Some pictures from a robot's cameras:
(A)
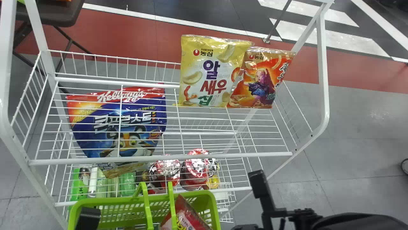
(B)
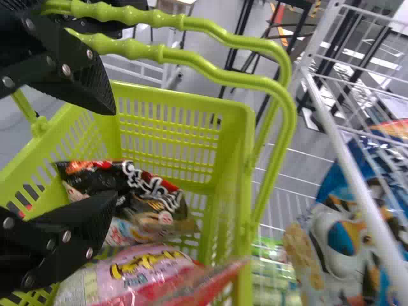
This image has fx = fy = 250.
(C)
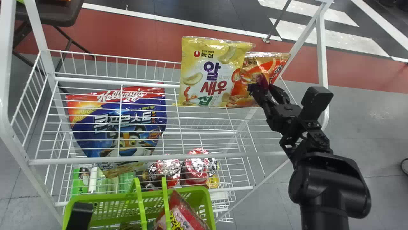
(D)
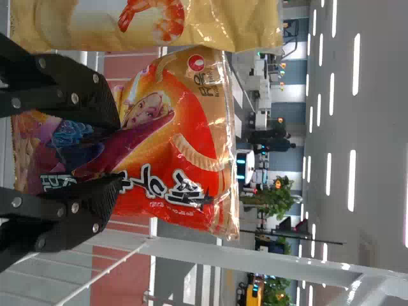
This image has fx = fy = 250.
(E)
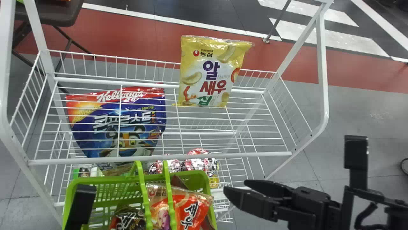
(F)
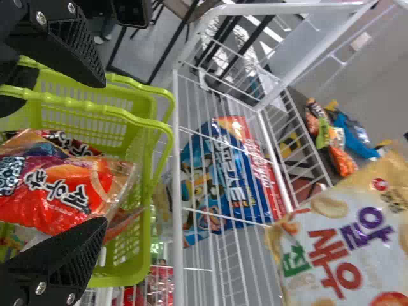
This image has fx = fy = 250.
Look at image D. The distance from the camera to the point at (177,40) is 19.4 cm.
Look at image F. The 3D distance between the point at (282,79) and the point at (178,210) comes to 43.1 cm.
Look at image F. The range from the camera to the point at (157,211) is 61.8 cm.
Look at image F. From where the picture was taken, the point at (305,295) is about 31.9 cm away.
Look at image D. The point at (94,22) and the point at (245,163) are 398.5 cm apart.
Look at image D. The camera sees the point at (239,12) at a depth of 18.8 cm.
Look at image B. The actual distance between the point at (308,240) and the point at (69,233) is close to 38.8 cm.
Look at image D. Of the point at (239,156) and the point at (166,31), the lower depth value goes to the point at (166,31).
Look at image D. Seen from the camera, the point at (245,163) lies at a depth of 409.8 cm.
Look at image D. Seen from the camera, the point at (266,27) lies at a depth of 18.6 cm.
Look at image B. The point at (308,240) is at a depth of 41.1 cm.
